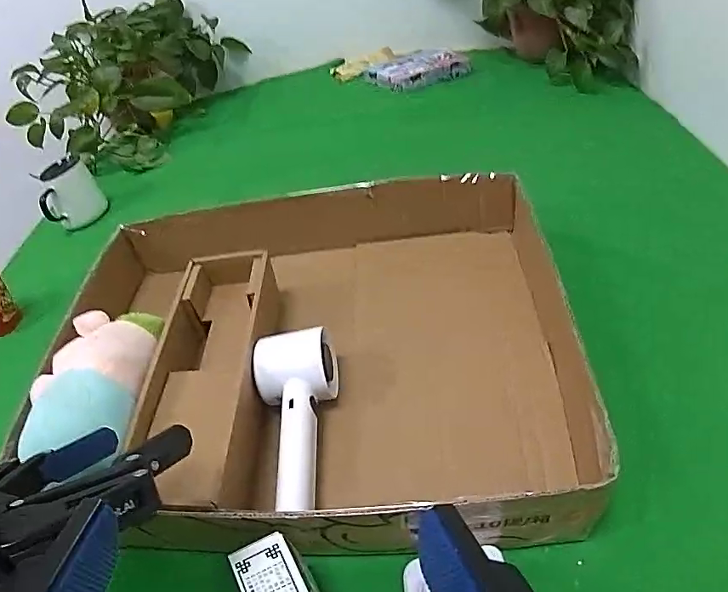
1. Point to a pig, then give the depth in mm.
x=85, y=392, 335 millimetres
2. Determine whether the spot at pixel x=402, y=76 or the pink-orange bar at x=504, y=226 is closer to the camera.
The camera can't see the pink-orange bar from here.
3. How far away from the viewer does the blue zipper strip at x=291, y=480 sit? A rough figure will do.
I don't see a blue zipper strip.
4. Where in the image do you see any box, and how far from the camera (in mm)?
x=560, y=323, 380 millimetres
